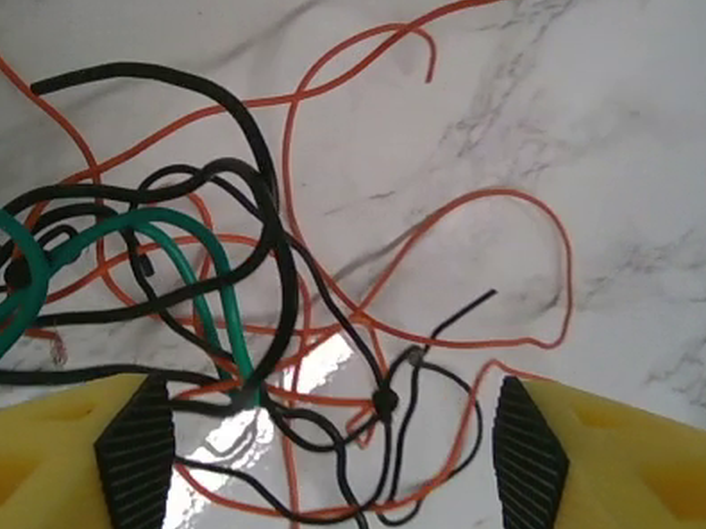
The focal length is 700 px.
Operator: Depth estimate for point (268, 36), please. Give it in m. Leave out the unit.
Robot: 0.185
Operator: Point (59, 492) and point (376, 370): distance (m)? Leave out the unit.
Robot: 0.150
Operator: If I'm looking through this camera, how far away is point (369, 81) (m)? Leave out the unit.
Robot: 0.203
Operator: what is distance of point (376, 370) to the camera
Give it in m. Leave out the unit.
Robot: 0.210
